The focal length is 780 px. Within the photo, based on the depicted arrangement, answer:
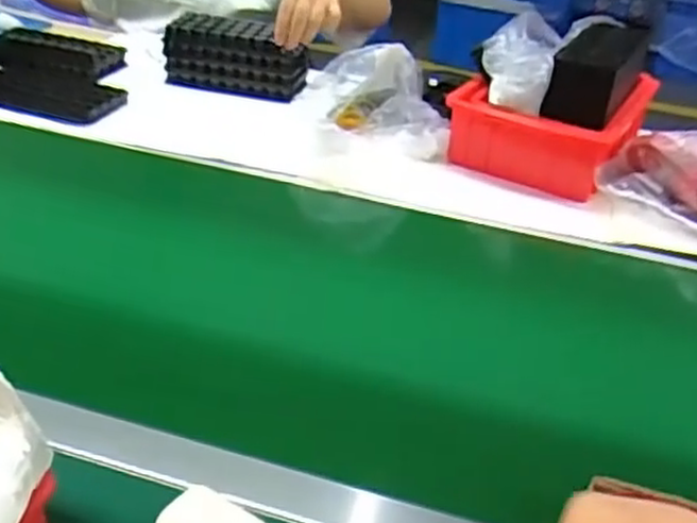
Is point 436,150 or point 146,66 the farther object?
point 146,66

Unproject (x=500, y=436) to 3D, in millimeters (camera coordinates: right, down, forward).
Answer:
(212, 243, 1075)

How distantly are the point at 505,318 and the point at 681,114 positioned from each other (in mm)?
786

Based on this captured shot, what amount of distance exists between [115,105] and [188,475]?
67.4cm

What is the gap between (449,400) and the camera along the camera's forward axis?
3.613ft

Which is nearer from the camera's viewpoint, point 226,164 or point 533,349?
point 226,164

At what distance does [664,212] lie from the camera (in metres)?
0.830

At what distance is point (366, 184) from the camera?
2.996ft

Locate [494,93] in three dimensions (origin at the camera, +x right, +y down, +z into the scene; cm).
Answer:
(18.3, -21.1, 96.6)

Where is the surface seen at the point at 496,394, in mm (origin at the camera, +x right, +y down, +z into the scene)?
(208, 187, 1081)

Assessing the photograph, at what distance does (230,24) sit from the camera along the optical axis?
45.67 inches

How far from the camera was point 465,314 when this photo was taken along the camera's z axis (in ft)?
3.591

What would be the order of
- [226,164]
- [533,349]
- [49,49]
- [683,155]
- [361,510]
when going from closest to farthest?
1. [361,510]
2. [683,155]
3. [226,164]
4. [533,349]
5. [49,49]

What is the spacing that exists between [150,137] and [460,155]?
39.8 centimetres

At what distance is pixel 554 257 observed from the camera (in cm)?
103.9

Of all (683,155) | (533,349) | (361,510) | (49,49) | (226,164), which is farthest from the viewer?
(49,49)

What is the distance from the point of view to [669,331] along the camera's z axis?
3.150ft

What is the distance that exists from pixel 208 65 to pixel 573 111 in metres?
0.548

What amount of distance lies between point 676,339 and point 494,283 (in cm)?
24.7

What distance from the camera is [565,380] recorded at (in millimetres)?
1043

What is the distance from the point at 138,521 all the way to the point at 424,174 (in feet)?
1.921

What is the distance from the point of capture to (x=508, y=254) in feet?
3.493
